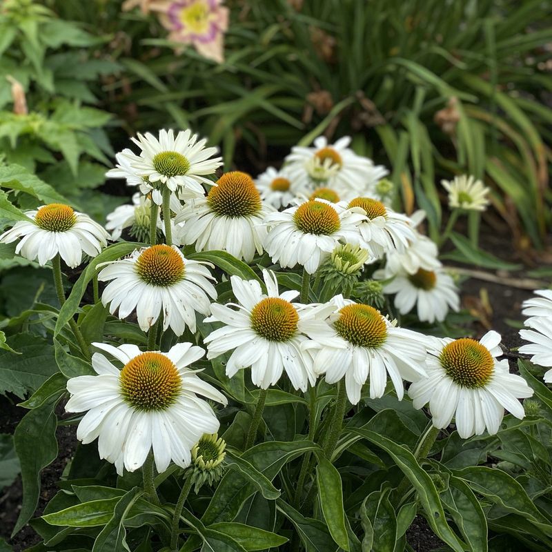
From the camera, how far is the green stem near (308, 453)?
63 centimetres.
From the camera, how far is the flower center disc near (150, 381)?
55 centimetres.
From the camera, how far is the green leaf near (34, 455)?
63 centimetres.
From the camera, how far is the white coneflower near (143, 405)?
56 centimetres.
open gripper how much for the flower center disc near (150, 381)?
3 centimetres.
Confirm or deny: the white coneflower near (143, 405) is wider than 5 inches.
No.
